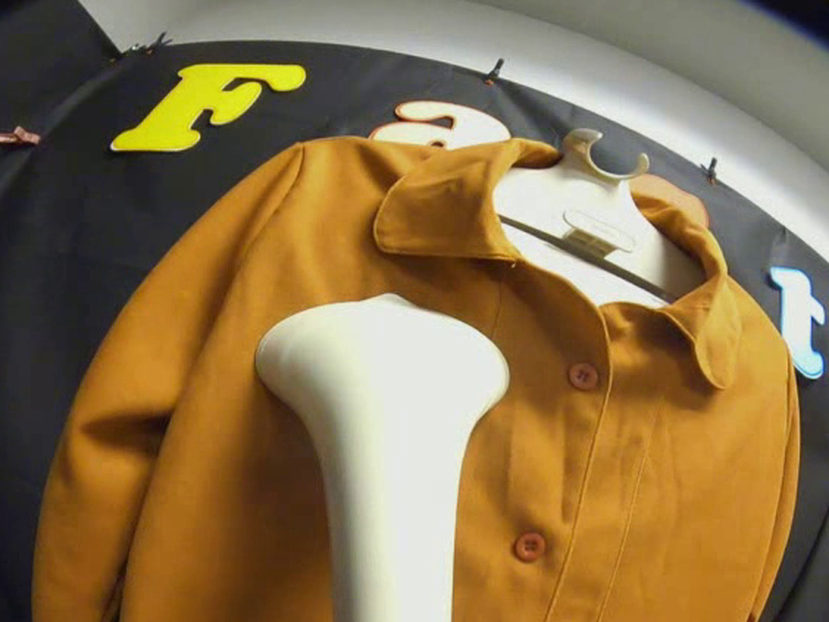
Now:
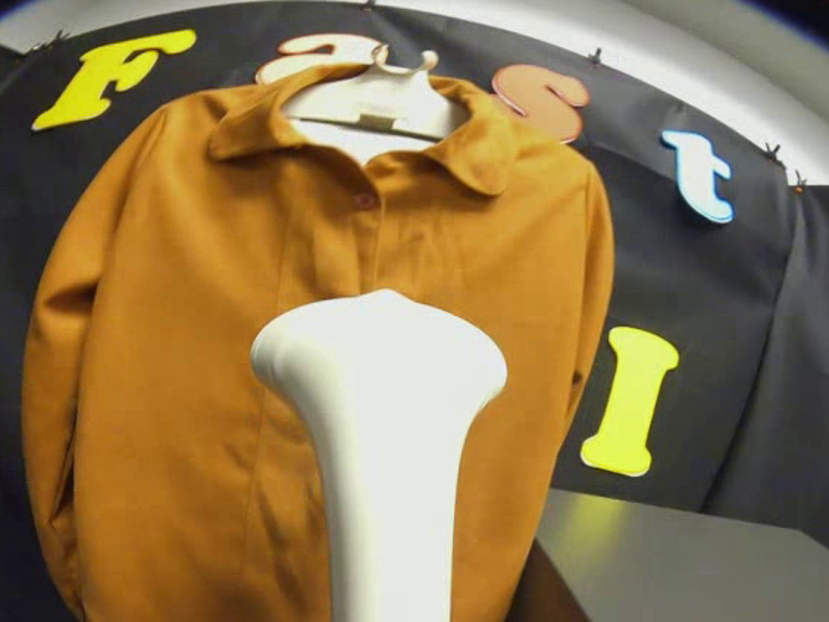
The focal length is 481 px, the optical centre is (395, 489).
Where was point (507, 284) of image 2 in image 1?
[713, 513]
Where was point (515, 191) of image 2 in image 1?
[737, 386]
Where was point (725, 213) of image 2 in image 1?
[817, 367]
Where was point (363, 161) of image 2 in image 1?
[598, 309]
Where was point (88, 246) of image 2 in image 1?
[167, 333]
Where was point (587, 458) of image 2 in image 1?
out of view
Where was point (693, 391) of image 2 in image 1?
hidden
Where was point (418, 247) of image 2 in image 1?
[632, 454]
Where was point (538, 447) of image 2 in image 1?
out of view
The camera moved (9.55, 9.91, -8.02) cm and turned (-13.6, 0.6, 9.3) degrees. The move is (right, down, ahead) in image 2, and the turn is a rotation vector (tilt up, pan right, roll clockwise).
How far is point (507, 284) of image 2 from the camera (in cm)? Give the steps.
Match in image 1: (713, 513)
Lens distortion: too large to triangulate
Depth ~ 30.9 cm
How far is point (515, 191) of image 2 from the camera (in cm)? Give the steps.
Match in image 1: (737, 386)
Lens distortion: too large to triangulate
Depth ~ 28.9 cm
